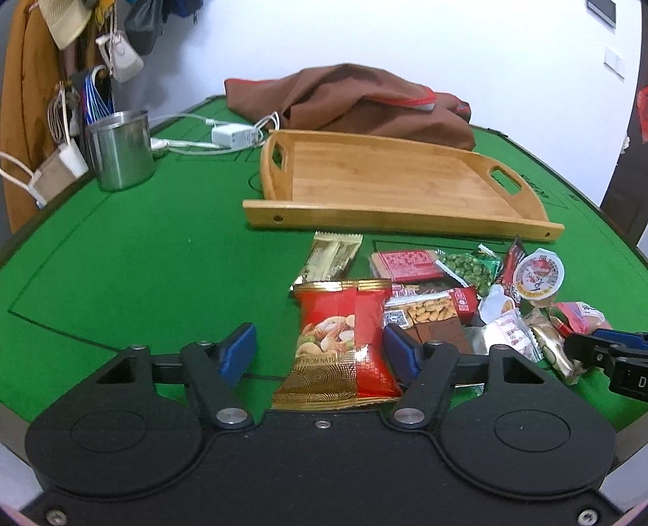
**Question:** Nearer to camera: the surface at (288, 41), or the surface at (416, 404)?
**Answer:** surface at (416, 404)

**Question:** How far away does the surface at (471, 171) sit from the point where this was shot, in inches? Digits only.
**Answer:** 17.8

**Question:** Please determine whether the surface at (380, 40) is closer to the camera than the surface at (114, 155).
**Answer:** no

